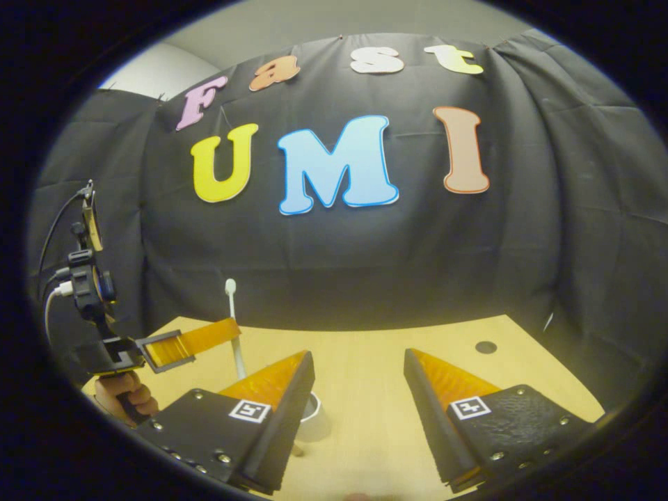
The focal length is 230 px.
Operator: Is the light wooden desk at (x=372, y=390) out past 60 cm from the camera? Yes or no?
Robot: No
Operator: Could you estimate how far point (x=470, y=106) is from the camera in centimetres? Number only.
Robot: 44.7
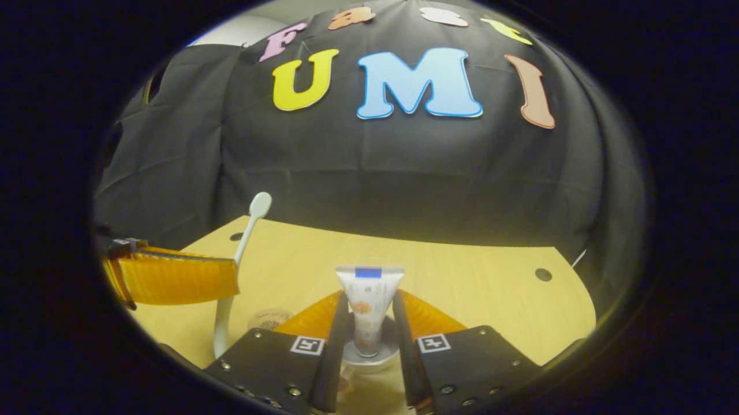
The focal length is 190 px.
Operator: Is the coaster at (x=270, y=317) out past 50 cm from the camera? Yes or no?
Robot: No
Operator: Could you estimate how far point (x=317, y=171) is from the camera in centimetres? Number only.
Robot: 56.8
